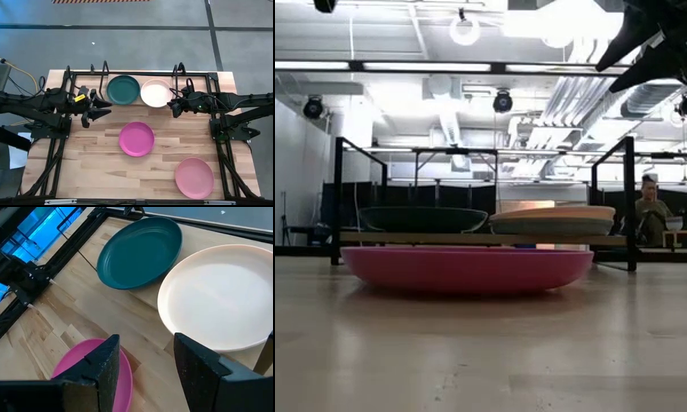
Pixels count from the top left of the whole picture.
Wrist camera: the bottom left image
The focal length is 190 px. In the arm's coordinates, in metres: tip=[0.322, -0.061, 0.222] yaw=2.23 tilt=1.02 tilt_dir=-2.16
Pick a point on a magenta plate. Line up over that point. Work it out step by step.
Magenta plate: at (124, 385)
Going straight down, the gripper lands at: (207, 396)
Offset right in the image ≈ -0.139 m
Offset up in the image ≈ 0.027 m
Image right, in the arm's axes = (cos(yaw), sin(yaw)) = (cos(2.23), sin(2.23)) = (-0.612, 0.790)
Image up, in the arm's axes = (-sin(yaw), cos(yaw)) = (-0.790, -0.612)
Move = offset right * image right + offset up * image up = -0.139 * (-0.612, 0.790) + 0.027 * (-0.790, -0.612) = (0.064, -0.126) m
Goal = tip + move = (0.322, -0.061) + (0.064, -0.126) = (0.386, -0.187) m
Distance to move = sqrt(0.064^2 + (-0.126)^2) = 0.141 m
Already lined up (within 0.02 m)? 0.141 >= 0.02, so no
